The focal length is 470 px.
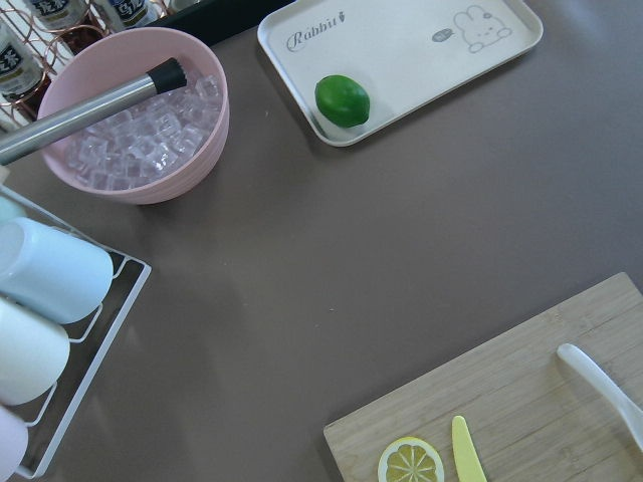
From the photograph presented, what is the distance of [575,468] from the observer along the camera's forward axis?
0.405 meters

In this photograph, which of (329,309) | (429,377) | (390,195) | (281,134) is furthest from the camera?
(281,134)

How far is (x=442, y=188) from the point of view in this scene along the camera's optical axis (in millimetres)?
522

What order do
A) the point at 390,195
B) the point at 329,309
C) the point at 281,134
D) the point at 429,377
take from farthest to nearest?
the point at 281,134 → the point at 390,195 → the point at 329,309 → the point at 429,377

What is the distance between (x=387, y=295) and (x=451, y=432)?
142mm

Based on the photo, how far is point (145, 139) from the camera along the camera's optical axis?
49.5cm

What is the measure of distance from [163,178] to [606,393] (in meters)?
0.446

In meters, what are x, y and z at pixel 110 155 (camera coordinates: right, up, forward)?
(-0.223, 0.093, 0.491)

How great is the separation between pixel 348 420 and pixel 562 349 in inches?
8.26

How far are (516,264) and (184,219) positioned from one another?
0.368 m

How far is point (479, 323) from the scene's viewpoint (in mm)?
467

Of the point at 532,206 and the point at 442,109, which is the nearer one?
the point at 532,206

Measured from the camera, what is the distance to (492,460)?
41.3 cm

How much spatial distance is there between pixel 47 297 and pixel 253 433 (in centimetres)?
22.3

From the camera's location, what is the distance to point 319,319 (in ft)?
1.588

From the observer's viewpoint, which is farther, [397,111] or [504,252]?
[397,111]

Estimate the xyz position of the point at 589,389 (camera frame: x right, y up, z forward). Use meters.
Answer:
(0.244, -0.133, 0.426)

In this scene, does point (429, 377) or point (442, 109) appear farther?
point (442, 109)

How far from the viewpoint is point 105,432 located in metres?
0.465

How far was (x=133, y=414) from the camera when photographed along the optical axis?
1.539 ft

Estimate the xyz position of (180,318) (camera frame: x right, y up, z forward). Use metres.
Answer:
(-0.151, -0.080, 0.498)

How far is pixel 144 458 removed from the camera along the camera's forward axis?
1.489ft

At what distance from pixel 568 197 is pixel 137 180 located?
455mm
